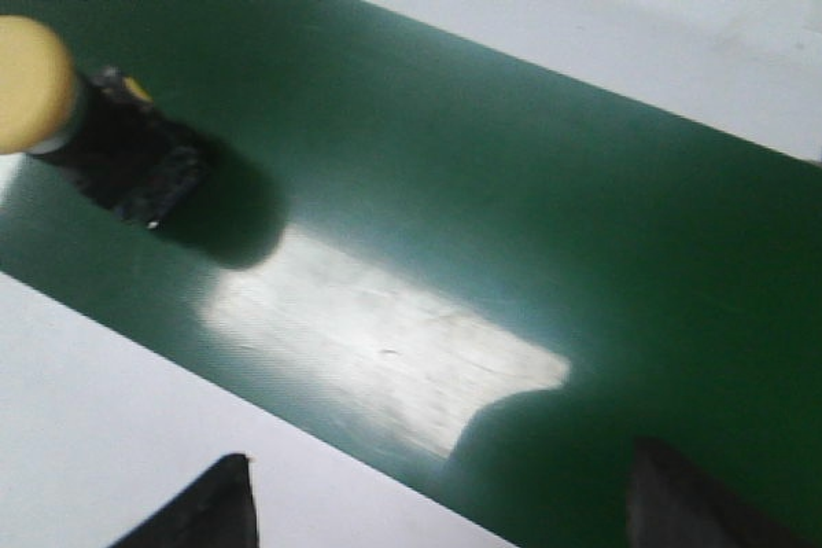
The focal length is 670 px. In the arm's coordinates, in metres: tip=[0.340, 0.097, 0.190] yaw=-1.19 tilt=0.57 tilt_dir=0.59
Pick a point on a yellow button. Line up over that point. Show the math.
Yellow button: at (37, 74)
Spot straight below the gripper: (493, 476)
Offset right in the image ≈ -0.089 m
Offset up in the image ≈ 0.090 m
Image right, in the arm's axes = (cos(yaw), sin(yaw)) = (cos(-1.19), sin(-1.19)) = (0.372, -0.928)
Image up, in the arm's axes = (-sin(yaw), cos(yaw)) = (0.928, 0.372)
Move = offset right × image right + offset up × image up = -0.089 × (0.372, -0.928) + 0.090 × (0.928, 0.372) = (0.050, 0.116) m
Target = tip + move = (0.340, 0.097) + (0.050, 0.116) = (0.390, 0.213) m
Length of the move = √(0.050² + 0.116²) = 0.126 m
Lined up before the move (within 0.02 m)? 0.126 ≥ 0.02, so no
